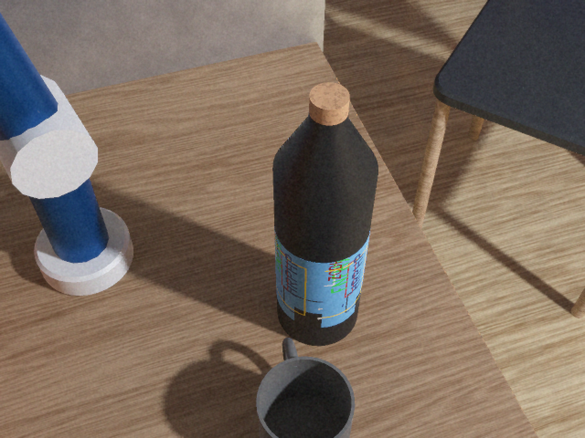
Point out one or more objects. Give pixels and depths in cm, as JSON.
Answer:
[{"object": "bottle", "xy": [323, 220], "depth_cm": 57.1}]

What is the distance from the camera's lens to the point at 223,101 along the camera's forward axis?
38.26 inches

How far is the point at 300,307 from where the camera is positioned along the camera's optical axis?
689 mm

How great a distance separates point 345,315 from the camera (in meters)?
0.71

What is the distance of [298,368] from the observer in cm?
65.6

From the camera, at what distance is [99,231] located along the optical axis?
0.75 meters

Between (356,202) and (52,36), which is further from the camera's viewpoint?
(52,36)

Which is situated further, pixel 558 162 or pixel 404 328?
pixel 558 162

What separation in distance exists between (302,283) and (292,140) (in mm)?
154

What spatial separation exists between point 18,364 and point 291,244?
33.0 centimetres

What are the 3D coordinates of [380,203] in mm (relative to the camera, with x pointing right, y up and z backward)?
(108, 20, -862)

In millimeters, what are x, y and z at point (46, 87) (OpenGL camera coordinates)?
(-214, 115, -612)

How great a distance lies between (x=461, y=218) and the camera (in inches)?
64.70

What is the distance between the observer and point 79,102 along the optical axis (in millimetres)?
970

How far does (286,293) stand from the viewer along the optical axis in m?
0.69

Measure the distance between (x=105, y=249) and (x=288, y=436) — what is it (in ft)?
0.93

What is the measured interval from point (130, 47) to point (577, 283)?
108.5cm

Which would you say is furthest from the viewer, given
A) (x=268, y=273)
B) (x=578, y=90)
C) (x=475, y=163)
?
(x=475, y=163)
